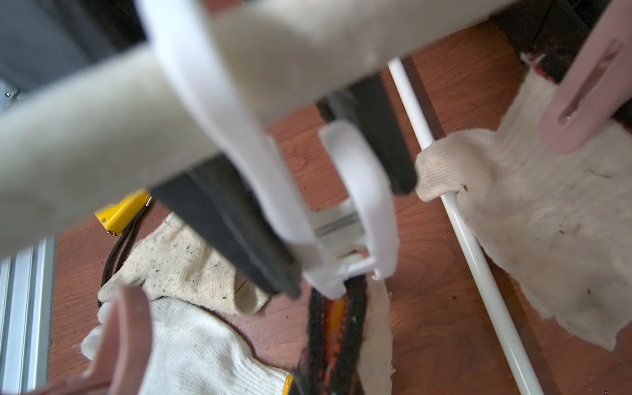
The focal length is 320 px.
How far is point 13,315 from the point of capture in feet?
1.17

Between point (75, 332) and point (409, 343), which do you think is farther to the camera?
point (75, 332)

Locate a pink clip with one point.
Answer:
[614, 56]

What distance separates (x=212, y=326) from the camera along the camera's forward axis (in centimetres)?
28.9

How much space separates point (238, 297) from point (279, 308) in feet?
0.12

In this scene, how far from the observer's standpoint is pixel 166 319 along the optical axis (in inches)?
11.86

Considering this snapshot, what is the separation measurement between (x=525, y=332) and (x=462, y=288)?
51mm

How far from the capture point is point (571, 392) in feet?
0.71

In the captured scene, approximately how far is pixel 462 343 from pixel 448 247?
0.07m

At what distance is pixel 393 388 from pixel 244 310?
0.449ft

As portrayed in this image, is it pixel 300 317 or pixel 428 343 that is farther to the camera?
pixel 300 317

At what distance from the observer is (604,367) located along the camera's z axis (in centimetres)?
21.7

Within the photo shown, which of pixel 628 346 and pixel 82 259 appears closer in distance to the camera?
pixel 628 346

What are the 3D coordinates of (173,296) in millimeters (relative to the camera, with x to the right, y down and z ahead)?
(-131, 85, 300)

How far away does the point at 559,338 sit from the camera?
8.98 inches

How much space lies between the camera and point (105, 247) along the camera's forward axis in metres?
0.35

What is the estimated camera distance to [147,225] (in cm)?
35.1

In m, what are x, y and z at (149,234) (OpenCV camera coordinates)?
(-0.173, 0.035, 0.337)
